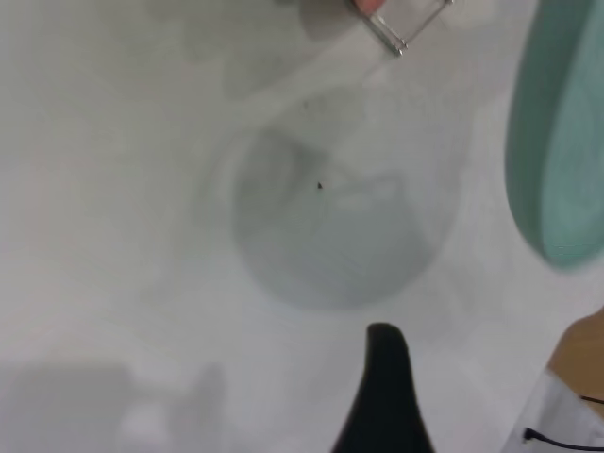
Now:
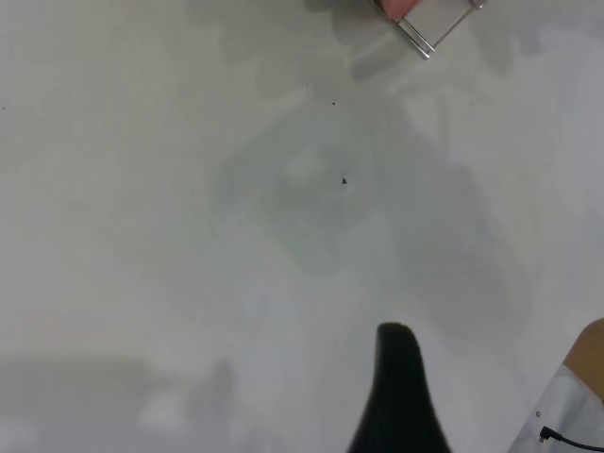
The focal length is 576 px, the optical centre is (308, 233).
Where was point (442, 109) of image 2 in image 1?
[416, 107]
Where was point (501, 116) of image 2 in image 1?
[476, 114]
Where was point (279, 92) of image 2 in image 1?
[248, 92]
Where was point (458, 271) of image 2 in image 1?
[437, 275]
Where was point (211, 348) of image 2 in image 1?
[183, 368]
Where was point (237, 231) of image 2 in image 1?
[207, 241]
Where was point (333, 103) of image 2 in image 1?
[305, 102]
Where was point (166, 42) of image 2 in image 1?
[125, 39]
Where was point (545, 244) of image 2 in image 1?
[522, 244]
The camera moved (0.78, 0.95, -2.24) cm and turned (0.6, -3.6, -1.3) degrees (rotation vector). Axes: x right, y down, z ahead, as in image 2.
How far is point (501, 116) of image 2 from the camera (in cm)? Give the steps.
Same point in image 1: (476, 114)
Lens distortion: small
Without the rotation = (476, 114) rotated by (-0.6, 3.6, 1.3) degrees = (518, 122)
Parallax in x = 518 - 501 = 17 px
Pixels from centre = 518 - 308 = 210 px
Depth = (focal length * move right - pixels from centre * move ahead) / parallax = (576 * 0.78 - 210 * (-2.24)) / 17 = (449.28 - (-470.4)) / 17 = 919.68 / 17 = 54.1 cm
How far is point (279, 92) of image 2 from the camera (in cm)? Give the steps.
Same point in image 1: (248, 92)
Lens distortion: small
Without the rotation = (248, 92) rotated by (-0.6, 3.6, 1.3) degrees = (288, 98)
Parallax in x = 288 - 279 = 9 px, too small to triangulate
Estimated depth ~ 45.9 cm
